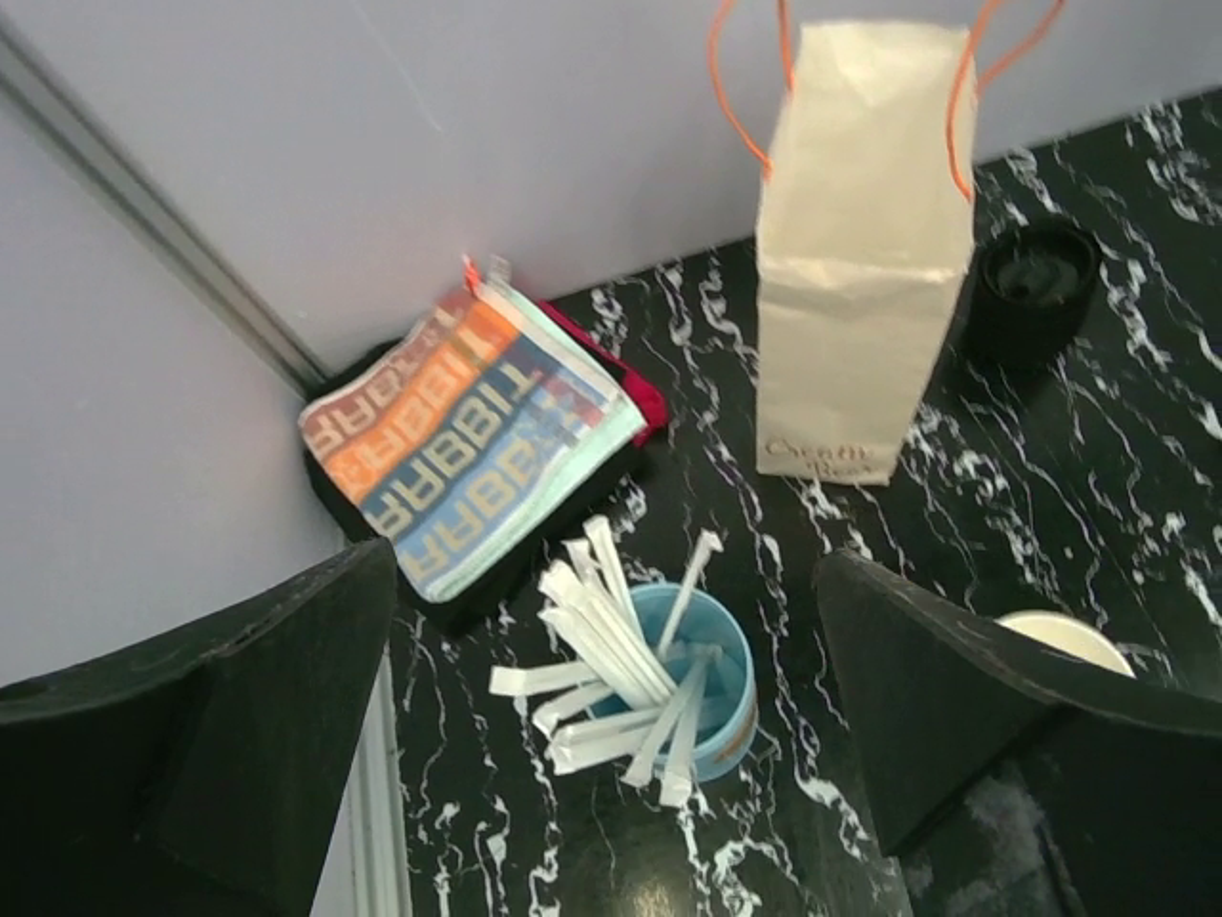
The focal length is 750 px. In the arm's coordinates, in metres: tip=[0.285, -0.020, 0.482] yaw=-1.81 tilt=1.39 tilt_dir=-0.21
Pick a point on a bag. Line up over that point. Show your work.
Bag: at (863, 230)
Going straight down, the gripper lands at: (731, 805)
Gap right in the image ≈ 0.110 m
Gap up in the image ≈ 0.271 m
Image right, in the arm's axes = (cos(yaw), sin(yaw)) = (cos(-1.81), sin(-1.81)) = (-0.237, -0.972)
Image up, in the arm's axes = (-sin(yaw), cos(yaw)) = (0.972, -0.237)
Move = gap right * image right + gap up * image up = 0.110 * (-0.237, -0.972) + 0.271 * (0.972, -0.237) = (0.237, -0.171) m
Goal = tip + move = (0.285, -0.020) + (0.237, -0.171) = (0.522, -0.191) m
Distance to move = sqrt(0.237^2 + (-0.171)^2) = 0.292 m
Already lined up (within 0.02 m)? 0.292 >= 0.02, so no
